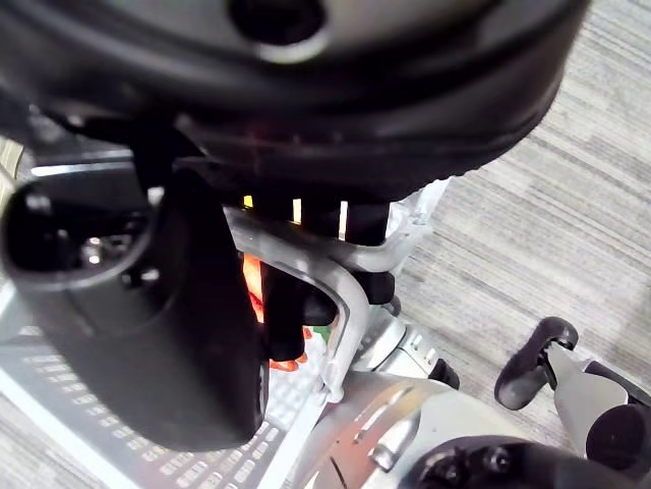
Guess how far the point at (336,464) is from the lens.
Around 14.8 cm.
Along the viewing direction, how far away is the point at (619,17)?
Around 54.8 cm.
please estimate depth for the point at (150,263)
Around 4.5 cm.
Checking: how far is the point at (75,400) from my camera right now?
Around 26.8 cm.
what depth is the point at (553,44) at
Around 4.1 cm.
